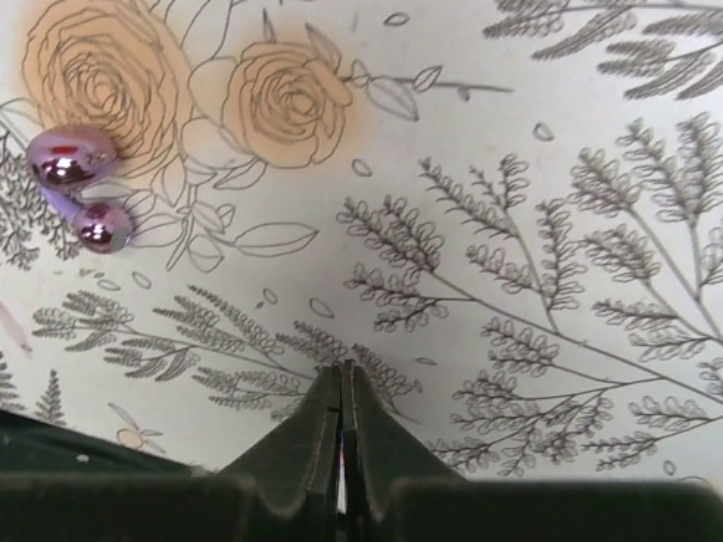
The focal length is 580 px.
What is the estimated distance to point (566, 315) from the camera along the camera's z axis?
0.438ft

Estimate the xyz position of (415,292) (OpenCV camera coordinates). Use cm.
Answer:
(1.3, 0.5, 13.7)

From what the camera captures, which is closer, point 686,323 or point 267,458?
point 267,458

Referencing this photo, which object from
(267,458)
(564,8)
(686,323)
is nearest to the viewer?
(267,458)

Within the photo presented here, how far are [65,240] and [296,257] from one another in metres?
0.062

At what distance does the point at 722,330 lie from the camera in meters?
0.129

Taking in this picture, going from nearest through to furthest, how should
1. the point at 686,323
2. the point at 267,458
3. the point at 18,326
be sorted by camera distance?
the point at 267,458
the point at 686,323
the point at 18,326

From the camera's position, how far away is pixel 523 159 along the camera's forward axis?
0.395 feet

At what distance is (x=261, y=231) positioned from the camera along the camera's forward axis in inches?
5.40

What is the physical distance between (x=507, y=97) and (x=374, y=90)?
26 millimetres

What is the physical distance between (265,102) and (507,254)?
6.2cm

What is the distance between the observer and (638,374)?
13.7 centimetres

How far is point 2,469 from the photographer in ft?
0.650

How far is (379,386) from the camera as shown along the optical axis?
0.151m

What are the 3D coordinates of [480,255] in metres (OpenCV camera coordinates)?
(0.027, -0.003, 0.131)

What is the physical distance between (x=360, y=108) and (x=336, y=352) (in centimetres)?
6.1

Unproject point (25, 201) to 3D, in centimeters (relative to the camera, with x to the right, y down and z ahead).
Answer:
(-8.5, -1.8, 14.4)

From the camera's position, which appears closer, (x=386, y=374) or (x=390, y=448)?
(x=390, y=448)

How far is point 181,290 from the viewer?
0.148 metres

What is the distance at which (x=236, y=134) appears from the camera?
12.8cm

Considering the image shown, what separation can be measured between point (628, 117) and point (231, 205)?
8.6 cm

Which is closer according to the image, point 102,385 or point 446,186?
point 446,186

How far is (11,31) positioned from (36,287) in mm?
65
